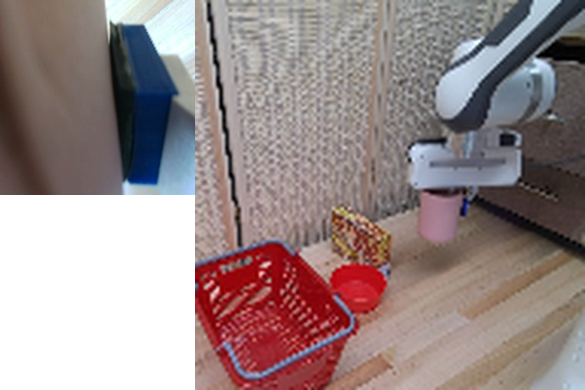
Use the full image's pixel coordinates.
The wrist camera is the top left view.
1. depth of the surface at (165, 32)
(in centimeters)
Maybe 26.0 cm.
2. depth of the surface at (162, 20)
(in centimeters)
Maybe 25.3 cm.
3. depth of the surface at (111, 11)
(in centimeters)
Maybe 24.8 cm.
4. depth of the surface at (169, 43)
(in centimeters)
Maybe 26.7 cm.
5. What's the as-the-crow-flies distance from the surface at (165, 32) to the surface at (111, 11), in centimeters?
Around 7.7 cm, point to point.
